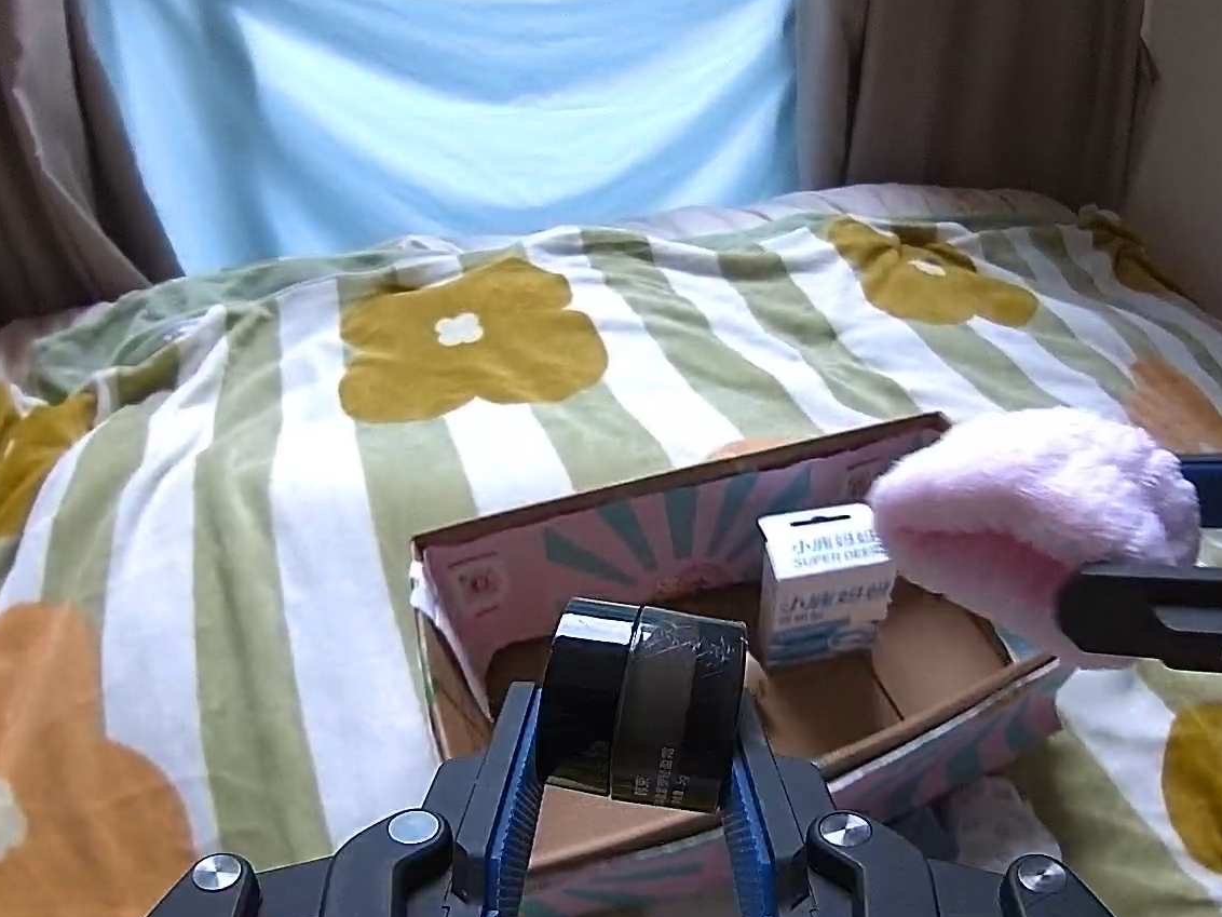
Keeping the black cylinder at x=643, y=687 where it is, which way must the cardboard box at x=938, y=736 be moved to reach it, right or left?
left
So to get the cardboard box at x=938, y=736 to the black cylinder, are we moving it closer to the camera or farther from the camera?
closer
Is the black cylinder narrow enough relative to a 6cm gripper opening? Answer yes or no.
Yes.
